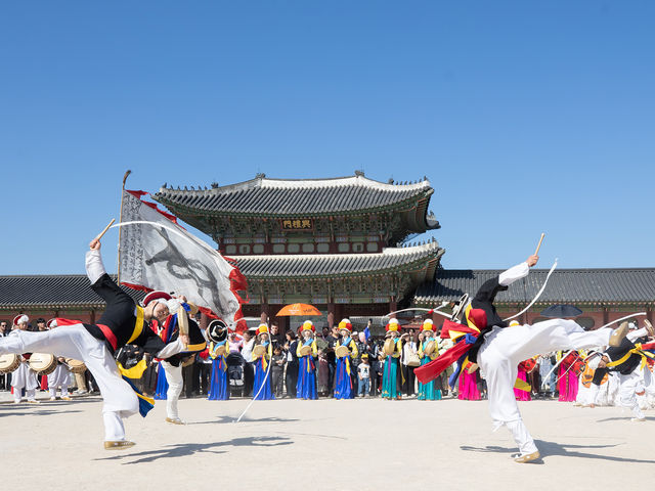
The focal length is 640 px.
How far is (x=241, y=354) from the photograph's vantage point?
15709 millimetres

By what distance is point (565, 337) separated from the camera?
20.7ft

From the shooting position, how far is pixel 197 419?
33.2ft

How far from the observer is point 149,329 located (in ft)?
23.1

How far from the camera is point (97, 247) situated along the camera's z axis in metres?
6.69

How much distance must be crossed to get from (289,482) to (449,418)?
5528 mm

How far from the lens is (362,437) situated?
7.98 meters

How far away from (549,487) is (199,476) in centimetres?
287

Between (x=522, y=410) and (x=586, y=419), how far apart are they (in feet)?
5.57

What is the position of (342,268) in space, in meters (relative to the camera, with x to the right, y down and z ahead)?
(0.55, 0.85, 23.82)

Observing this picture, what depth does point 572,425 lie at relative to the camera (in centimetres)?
960

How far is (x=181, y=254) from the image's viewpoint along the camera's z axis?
9.39 m

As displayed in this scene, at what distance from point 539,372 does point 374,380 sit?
4.21 m

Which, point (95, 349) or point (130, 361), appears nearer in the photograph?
point (95, 349)

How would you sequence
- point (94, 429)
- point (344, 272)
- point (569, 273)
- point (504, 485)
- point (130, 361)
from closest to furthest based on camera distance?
point (504, 485), point (94, 429), point (130, 361), point (344, 272), point (569, 273)

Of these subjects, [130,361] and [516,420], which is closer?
[516,420]

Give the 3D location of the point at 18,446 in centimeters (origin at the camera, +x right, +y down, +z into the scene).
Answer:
(-348, 227, 717)

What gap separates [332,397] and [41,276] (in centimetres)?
1903

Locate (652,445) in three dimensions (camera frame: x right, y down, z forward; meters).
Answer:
(3.71, 2.29, 7.45)

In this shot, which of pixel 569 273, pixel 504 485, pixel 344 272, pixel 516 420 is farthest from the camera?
pixel 569 273

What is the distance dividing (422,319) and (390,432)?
1518 centimetres

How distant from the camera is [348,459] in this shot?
6.32m
